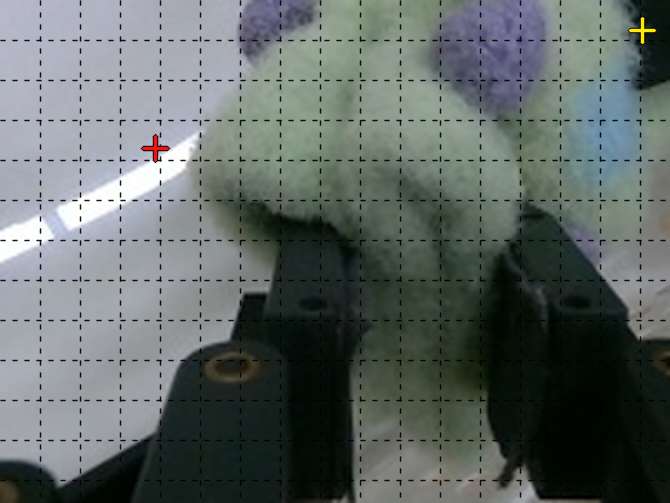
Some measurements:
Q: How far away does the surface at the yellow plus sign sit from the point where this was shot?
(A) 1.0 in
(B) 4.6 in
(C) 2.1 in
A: (B)
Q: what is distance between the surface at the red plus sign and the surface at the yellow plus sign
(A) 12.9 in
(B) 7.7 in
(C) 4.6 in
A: (C)
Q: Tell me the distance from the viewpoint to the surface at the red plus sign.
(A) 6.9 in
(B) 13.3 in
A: (A)
